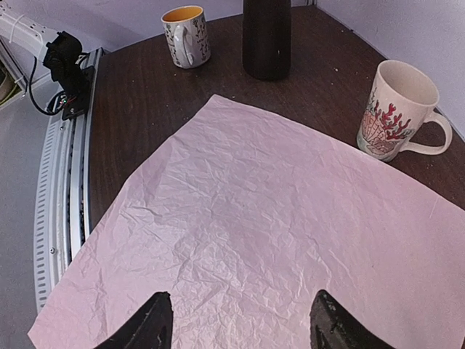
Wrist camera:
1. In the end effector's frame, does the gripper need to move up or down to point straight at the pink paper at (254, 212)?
Down.
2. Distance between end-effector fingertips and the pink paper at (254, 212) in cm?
22.6 cm.
